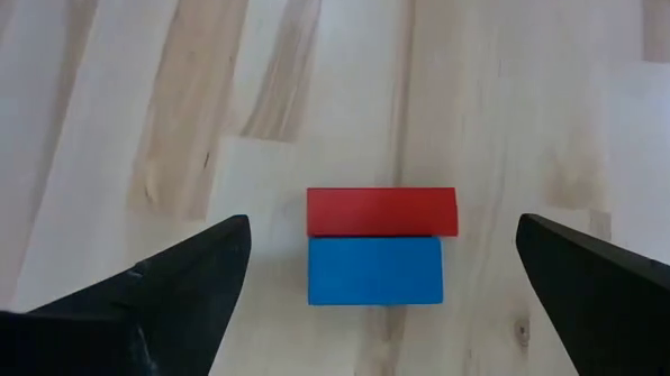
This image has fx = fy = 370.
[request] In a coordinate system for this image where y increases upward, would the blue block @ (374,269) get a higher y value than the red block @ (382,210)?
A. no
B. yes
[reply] A
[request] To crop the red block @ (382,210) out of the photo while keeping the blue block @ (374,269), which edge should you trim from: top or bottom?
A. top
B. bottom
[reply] A
